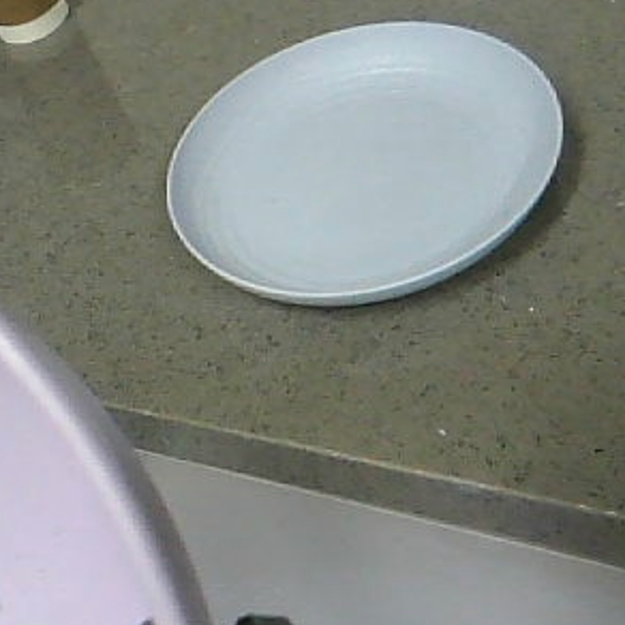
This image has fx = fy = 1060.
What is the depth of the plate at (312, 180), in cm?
56.8
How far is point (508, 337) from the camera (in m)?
0.525
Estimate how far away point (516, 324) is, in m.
0.529
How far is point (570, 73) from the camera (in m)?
0.624
